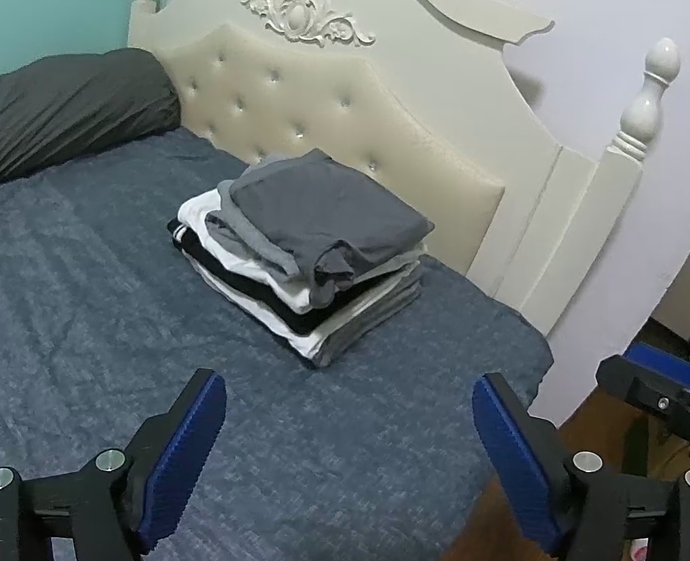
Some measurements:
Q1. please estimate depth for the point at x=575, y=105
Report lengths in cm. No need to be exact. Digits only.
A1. 62

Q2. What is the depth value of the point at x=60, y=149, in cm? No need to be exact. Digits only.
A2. 81

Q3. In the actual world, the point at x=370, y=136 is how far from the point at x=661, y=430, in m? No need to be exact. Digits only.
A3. 1.20

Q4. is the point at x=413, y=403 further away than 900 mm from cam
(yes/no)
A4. no

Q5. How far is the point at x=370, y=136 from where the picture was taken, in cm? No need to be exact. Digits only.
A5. 77

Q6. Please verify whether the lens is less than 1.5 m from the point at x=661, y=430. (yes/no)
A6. yes

